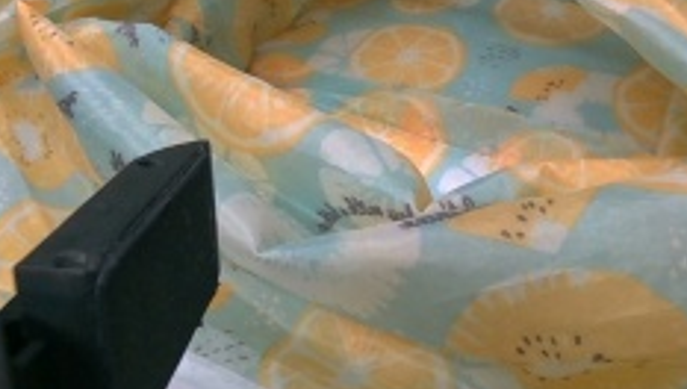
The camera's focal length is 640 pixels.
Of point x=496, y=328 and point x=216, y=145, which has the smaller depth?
point x=496, y=328

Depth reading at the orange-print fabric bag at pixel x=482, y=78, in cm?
25.4 centimeters

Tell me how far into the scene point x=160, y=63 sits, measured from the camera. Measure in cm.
18.2 centimeters

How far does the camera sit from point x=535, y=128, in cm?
22.7 centimeters

